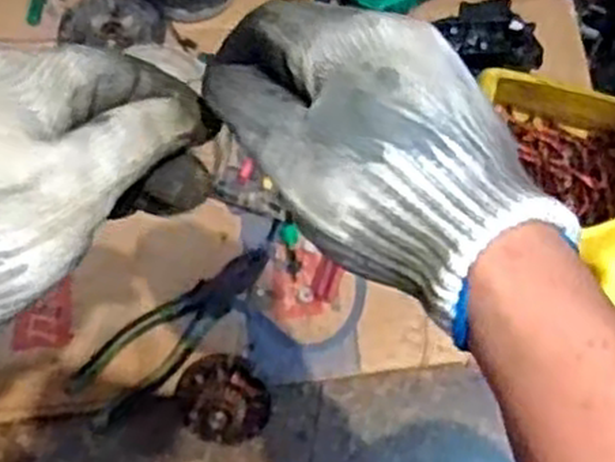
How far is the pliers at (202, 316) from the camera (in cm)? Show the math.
Edge pixels: (81, 386), (253, 248)
True span parallel to the image plane ≈ 19.0 cm
Span in the image = √((253 - 81)² + (386 - 248)²) = 221 px
Focal length ≈ 910 px
Distance from the camera = focal length · true span / span in the image = 910 · 19.0 / 221 = 78.2 cm
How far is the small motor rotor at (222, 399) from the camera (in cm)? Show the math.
Edge pixels: (173, 399), (271, 399)
True span parallel to the image plane ≈ 8.0 cm
Span in the image = 271 - 173 = 98 px
Distance from the camera = focal length · true span / span in the image = 910 · 8.0 / 98 = 74.3 cm
